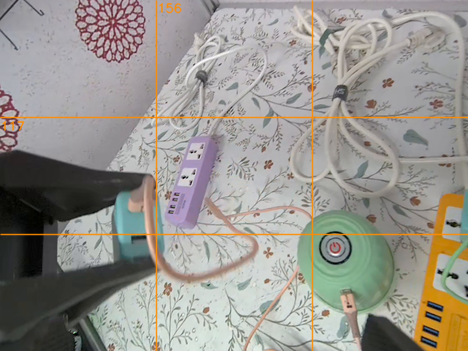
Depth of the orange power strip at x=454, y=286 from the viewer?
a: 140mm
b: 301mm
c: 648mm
b
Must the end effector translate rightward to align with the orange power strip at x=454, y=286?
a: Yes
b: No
a
